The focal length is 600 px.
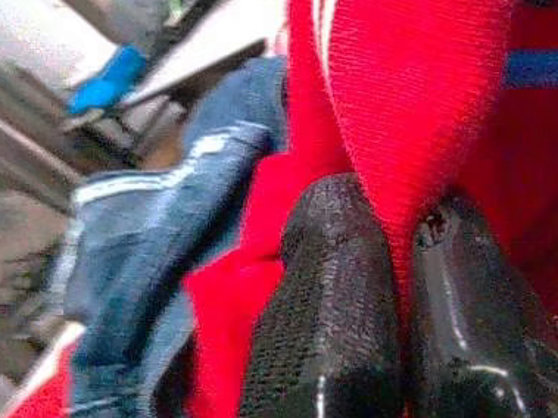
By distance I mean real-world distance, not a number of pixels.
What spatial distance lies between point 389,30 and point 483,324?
0.04 metres

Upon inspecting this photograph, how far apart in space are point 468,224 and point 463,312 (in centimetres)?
1.5

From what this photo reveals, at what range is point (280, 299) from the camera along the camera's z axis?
6.8cm

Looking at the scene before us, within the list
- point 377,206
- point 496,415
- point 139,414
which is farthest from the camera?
point 139,414

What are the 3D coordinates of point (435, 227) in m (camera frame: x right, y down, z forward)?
(0.019, 0.002, 0.074)

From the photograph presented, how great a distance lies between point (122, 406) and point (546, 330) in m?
0.18

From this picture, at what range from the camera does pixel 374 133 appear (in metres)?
0.08

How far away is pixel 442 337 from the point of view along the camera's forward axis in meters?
0.06

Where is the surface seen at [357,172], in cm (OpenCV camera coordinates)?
(1.0, -0.5, 8.0)

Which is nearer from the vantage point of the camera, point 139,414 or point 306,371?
point 306,371

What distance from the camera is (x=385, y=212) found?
3.03 inches

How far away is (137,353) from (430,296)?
0.577 feet

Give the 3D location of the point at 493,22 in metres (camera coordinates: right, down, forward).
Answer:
(0.026, -0.023, 0.070)

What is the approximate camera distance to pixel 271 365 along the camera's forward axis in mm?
63

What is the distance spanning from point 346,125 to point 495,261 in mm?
25

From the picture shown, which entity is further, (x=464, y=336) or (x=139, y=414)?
(x=139, y=414)

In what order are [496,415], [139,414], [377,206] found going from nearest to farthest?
1. [496,415]
2. [377,206]
3. [139,414]

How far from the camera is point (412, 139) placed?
0.07 meters

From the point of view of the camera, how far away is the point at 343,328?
6.2 cm

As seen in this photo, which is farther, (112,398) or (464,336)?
(112,398)

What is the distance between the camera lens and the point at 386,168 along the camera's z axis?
76mm

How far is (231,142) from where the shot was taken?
0.23 meters
